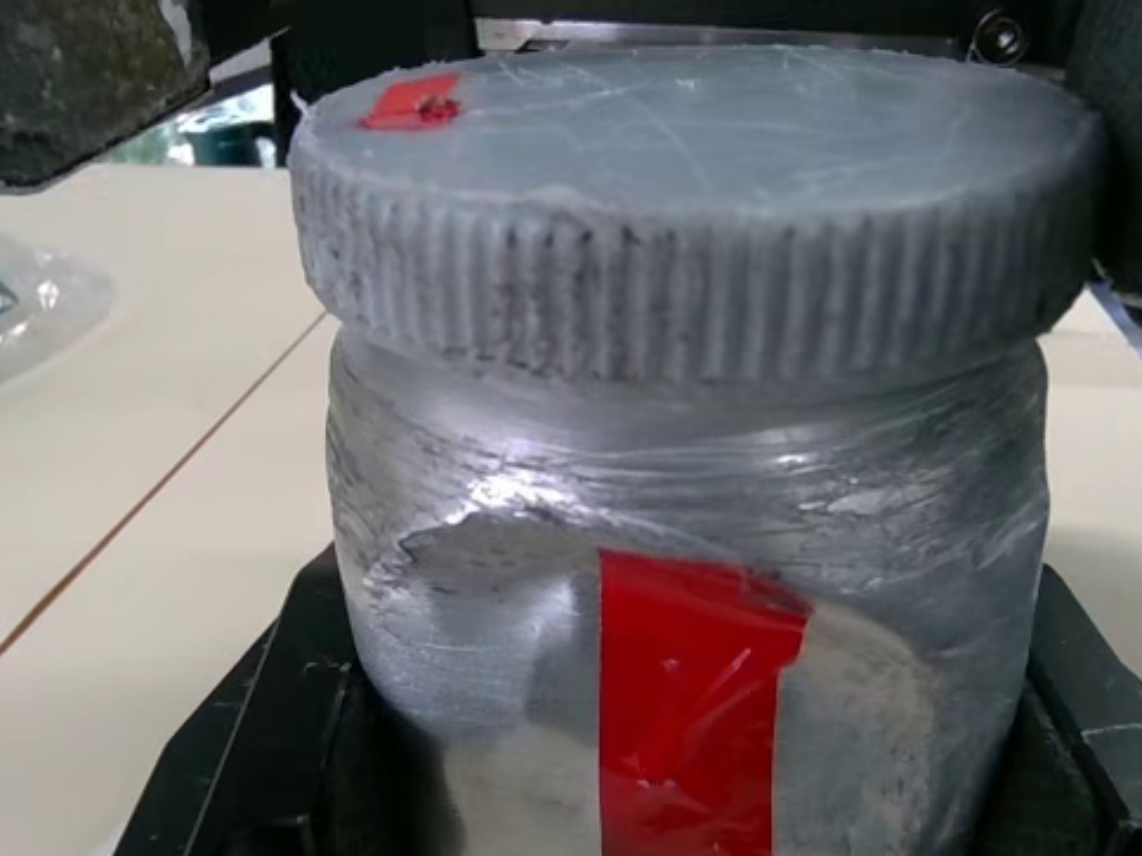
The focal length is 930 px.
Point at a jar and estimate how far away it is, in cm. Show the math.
Position in the image: (680, 680)
Endpoints: (338, 538), (1041, 538)
Apparent size = 1041 - 338 = 703 px
Real size: about 4.7 cm
Distance = focal length * real size / apparent size = 930 * 4.7 / 703 = 6.2 cm
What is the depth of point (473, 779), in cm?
6.5
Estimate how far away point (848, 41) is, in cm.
9.2
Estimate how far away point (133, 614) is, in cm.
24.1
